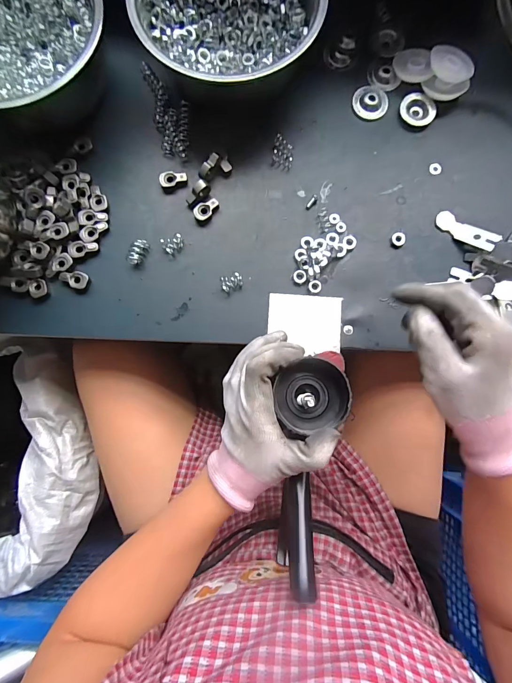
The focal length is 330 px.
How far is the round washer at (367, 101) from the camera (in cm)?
36.9
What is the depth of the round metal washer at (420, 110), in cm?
37.0
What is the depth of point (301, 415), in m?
0.244
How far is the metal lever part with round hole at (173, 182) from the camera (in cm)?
35.6
